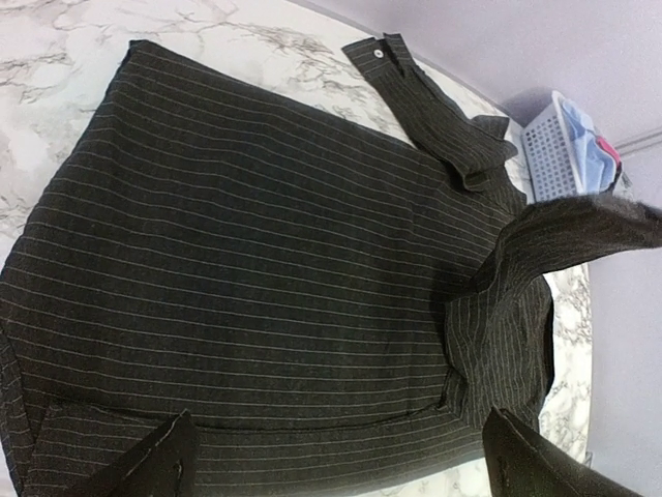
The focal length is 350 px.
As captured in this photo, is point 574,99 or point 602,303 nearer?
point 574,99

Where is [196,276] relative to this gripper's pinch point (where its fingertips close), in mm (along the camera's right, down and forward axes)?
(-106, -37, 152)

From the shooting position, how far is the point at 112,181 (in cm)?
21.5

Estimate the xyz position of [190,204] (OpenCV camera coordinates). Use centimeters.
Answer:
(-11.3, -3.9, 25.0)

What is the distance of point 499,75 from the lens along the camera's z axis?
488 millimetres

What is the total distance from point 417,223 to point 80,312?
1.061 feet

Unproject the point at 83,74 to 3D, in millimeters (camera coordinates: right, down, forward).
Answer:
(-219, -156, 218)

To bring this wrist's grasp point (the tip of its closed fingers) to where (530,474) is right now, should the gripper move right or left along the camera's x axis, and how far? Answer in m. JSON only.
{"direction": "right", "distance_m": 0.047}

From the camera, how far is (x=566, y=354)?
0.536m

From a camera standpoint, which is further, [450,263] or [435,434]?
[450,263]

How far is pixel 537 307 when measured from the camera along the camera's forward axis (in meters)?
0.449

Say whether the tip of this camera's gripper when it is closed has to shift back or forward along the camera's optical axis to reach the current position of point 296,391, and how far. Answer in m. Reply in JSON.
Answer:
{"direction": "forward", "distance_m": 0.175}

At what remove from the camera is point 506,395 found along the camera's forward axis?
39.7 centimetres

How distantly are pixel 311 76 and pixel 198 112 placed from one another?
5.50 inches

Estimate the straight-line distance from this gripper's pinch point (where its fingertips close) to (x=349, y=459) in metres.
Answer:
0.227

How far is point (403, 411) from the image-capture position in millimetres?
319

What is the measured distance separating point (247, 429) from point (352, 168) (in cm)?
25.4

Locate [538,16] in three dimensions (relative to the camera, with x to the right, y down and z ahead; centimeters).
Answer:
(27.8, -33.1, 35.0)

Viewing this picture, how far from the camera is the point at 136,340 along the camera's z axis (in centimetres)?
21.2

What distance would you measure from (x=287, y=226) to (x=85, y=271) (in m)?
0.165

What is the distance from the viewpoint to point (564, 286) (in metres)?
0.561

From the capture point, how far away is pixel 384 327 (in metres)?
0.324

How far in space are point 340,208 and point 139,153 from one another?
0.183 metres

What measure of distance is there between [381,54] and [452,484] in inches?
21.36

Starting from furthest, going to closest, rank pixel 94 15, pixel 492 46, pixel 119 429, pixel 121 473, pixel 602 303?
pixel 602 303, pixel 492 46, pixel 94 15, pixel 119 429, pixel 121 473

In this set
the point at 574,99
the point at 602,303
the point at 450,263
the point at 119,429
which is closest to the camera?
the point at 119,429

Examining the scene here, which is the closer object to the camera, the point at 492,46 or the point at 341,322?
the point at 341,322
